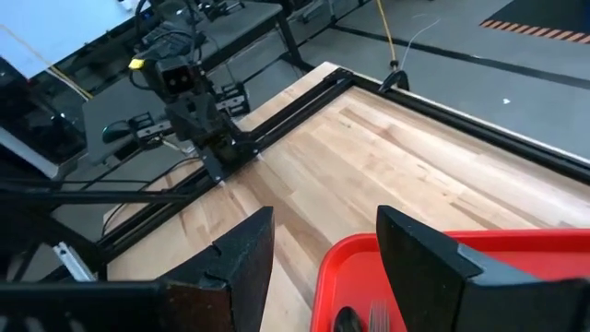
In gripper-forward terms, how far away is the fork at (x=380, y=314) from the tips?

about 207 millimetres

How far is the tray at (x=548, y=253) beyond where the jaws currently end, along the gripper axis?

about 218 millimetres

Sideways distance, fingertips to the tray at (x=548, y=253)?

right: 302 millimetres

